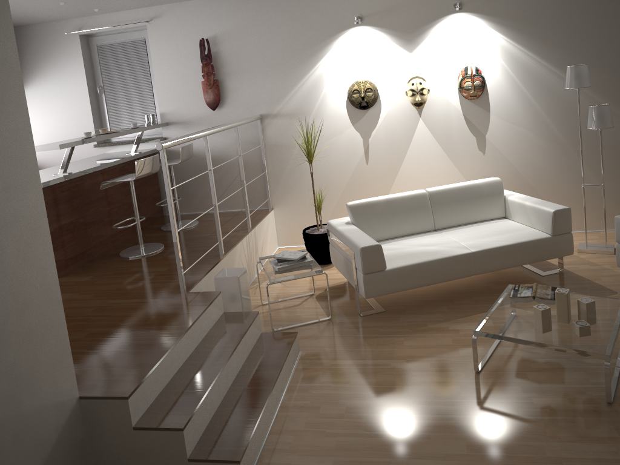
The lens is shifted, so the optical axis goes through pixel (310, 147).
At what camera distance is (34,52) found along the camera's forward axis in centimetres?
617

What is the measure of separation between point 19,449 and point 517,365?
258cm

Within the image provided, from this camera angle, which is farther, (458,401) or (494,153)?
(494,153)

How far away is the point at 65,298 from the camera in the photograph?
379 centimetres

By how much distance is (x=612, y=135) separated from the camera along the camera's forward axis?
5106 millimetres

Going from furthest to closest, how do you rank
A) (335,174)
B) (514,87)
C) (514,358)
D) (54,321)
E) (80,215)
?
(335,174)
(514,87)
(80,215)
(514,358)
(54,321)

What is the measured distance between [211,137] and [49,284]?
362cm

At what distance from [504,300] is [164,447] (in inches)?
86.2

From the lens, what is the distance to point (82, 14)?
19.0ft

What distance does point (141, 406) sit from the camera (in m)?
2.53

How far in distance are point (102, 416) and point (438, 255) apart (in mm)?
2487

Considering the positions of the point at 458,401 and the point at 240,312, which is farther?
the point at 240,312

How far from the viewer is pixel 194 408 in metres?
2.53

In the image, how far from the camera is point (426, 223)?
455 cm

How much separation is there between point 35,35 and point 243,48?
2.52 metres

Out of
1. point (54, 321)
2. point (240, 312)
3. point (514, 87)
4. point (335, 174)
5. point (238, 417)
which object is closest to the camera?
point (54, 321)

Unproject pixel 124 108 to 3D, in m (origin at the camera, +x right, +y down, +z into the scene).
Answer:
(-2.17, -0.46, 6.21)

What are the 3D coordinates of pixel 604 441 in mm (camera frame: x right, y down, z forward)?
(1348, 1345, 2426)

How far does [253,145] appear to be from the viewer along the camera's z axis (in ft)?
19.1

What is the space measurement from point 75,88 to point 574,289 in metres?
5.47

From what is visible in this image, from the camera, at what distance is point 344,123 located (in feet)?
18.3

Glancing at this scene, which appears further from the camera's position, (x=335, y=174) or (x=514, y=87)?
(x=335, y=174)

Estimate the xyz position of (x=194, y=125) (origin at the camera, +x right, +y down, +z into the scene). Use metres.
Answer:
(-1.29, -0.25, 5.92)
